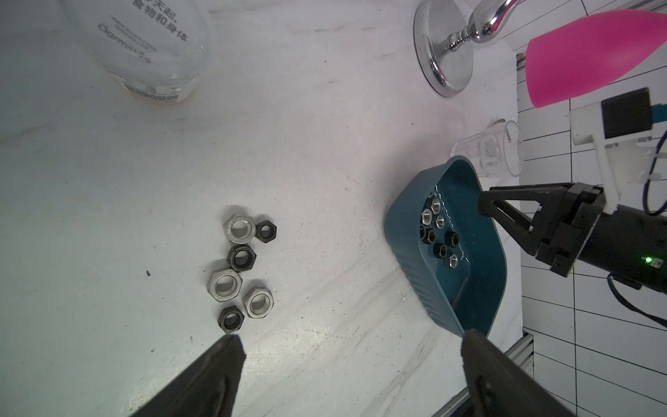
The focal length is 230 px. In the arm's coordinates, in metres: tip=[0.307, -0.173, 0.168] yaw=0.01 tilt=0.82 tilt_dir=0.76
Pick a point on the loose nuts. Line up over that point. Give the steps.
Loose nuts: at (223, 285)
Where the gripper would land: (243, 276)
Gap right in the image ≈ -0.017 m
Gap up in the image ≈ -0.005 m
Image right, in the arm's axes = (cos(yaw), sin(yaw)) = (cos(0.01), sin(0.01)) = (1.000, 0.010)
Image up, in the arm's axes = (-sin(yaw), cos(yaw)) = (-0.010, 1.000)
Move = gap right · image right + gap up · image up = -0.017 · (1.000, 0.010) + (-0.005) · (-0.010, 1.000) = (-0.017, -0.005) m
Goal = tip + move = (0.307, -0.173) + (-0.017, -0.005) = (0.290, -0.178) m
Distance to move = √((-0.017)² + (-0.005)²) = 0.018 m
Lined up before the move (within 0.02 m)? 0.018 < 0.02, so yes
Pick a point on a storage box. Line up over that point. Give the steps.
Storage box: at (404, 245)
Where the gripper would land: (243, 276)
Gap right in the image ≈ 0.172 m
Gap up in the image ≈ 0.018 m
Image right, in the arm's axes = (cos(yaw), sin(yaw)) = (cos(0.01), sin(0.01)) = (1.000, 0.010)
Image up, in the arm's axes = (-sin(yaw), cos(yaw)) = (-0.010, 1.000)
Move = gap right · image right + gap up · image up = 0.172 · (1.000, 0.010) + 0.018 · (-0.010, 1.000) = (0.172, 0.020) m
Goal = tip + move = (0.307, -0.173) + (0.172, 0.020) = (0.479, -0.153) m
Distance to move = √(0.172² + 0.020²) = 0.173 m
Lined up before the move (within 0.02 m)? 0.173 ≥ 0.02, so no
